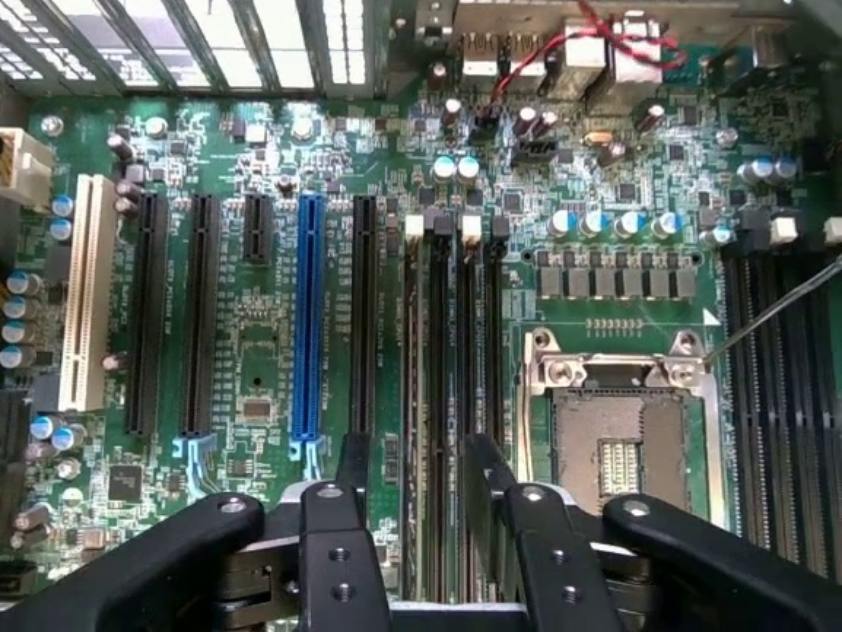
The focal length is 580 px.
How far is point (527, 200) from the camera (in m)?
0.23
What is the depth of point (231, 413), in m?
0.21
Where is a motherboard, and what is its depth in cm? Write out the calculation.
Pixel: (269, 278)
Edge pixels: (7, 370), (727, 312)
Size in pixels = √((727 − 7)² + (370 − 312)²) = 722 px
Actual size ≈ 27.5 cm
Distance from the camera = focal length × actual size / size in pixels = 580 × 27.5 / 722 = 22.1 cm
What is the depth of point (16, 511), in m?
0.20
